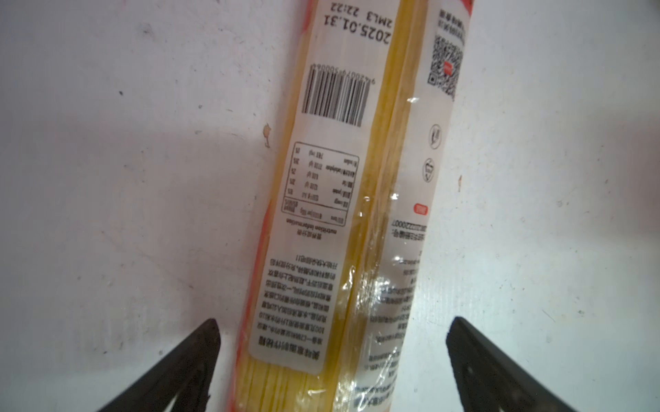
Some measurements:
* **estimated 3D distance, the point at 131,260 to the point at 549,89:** 26.8 cm.
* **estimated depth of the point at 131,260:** 10.4 cm.
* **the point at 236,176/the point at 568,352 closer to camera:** The point at 236,176.
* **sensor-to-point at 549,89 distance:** 16.1 cm.
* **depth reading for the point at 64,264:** 9.8 cm.
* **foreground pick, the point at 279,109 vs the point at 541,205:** The point at 279,109.
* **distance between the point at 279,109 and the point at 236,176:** 3.8 cm.
